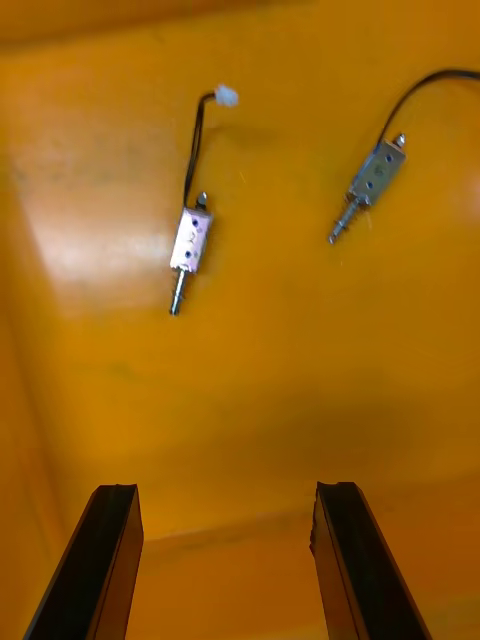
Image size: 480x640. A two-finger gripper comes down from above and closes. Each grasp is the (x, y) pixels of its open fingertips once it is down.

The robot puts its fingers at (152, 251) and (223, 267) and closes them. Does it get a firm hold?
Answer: Yes

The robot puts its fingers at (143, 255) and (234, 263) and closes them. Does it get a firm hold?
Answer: Yes

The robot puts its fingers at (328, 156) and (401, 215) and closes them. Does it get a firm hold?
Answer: Yes

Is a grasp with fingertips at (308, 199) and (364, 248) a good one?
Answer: No

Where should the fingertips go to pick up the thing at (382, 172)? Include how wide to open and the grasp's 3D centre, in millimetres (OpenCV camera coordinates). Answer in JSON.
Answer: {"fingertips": [[333, 167], [391, 213]], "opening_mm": 38, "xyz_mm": [67, -61, 199]}

